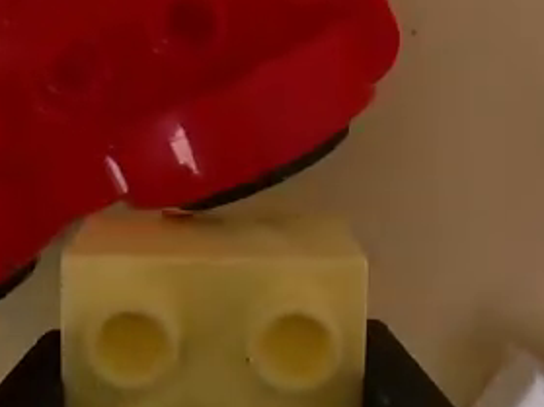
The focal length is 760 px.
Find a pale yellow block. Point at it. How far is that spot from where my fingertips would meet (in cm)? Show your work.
Where the fingertips would meet: at (213, 369), depth ~ 9.5 cm
Pale yellow block: at (217, 330), depth ~ 7.9 cm
Forward = object depth - fingertip depth = 7.9 - 9.5 = -1.6 cm
Right of the fingertips ~ 0.0 cm
Down from the fingertips ~ -1.0 cm
Straight-line distance = sqrt(forward**2 + right**2 + down**2) = sqrt((-1.6)**2 + 0.0**2 + (-1.0)**2) = 1.9 cm
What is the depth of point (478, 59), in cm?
11.8
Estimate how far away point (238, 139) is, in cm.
9.3
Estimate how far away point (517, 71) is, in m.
0.12
